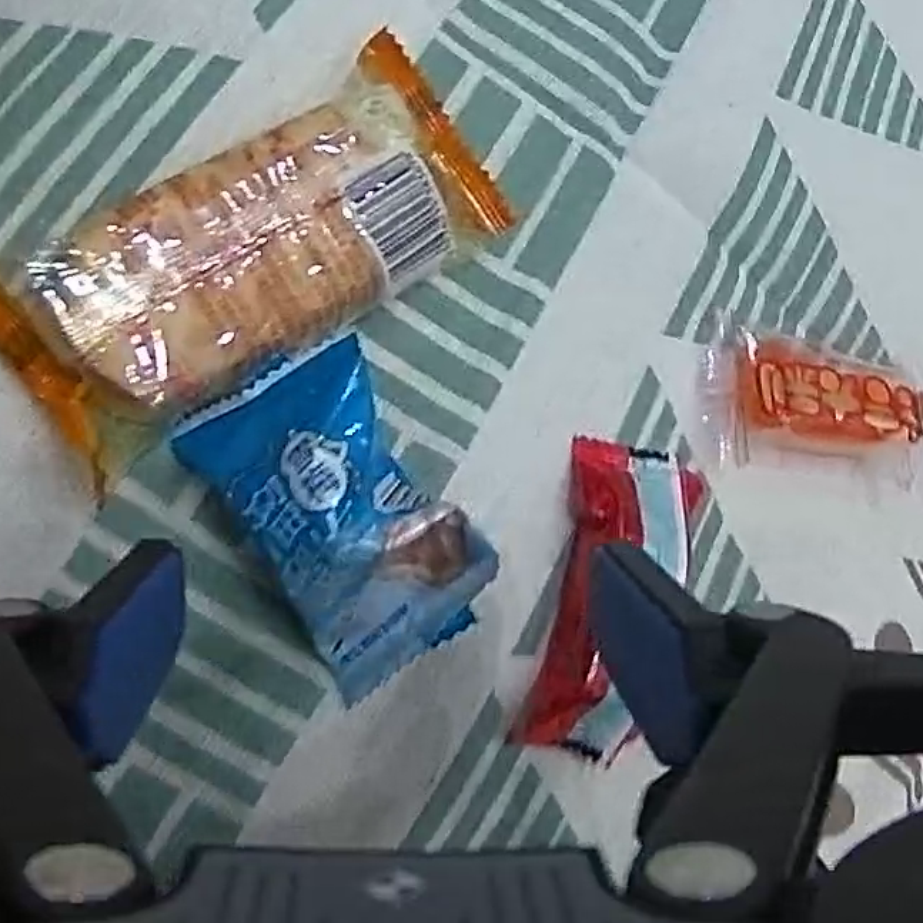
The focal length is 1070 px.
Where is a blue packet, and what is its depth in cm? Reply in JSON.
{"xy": [384, 569], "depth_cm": 17.1}
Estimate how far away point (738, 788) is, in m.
0.069
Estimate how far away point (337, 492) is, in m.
0.174
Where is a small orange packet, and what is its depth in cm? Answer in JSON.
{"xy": [772, 390], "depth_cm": 23.3}
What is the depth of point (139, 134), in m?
0.203
